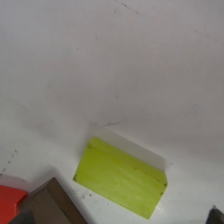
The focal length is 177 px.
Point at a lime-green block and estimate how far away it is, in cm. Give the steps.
Position in the image: (120, 179)
Edge pixels: (82, 157), (160, 198)
Size in the image = sqrt((160 - 82)^2 + (198 - 157)^2) = 88 px
Real size ≈ 5.9 cm
Distance from the camera = focal length * real size / size in the image = 177 * 5.9 / 88 = 11.9 cm
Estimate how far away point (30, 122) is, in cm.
13.6
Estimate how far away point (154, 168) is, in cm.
12.9
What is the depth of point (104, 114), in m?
0.129
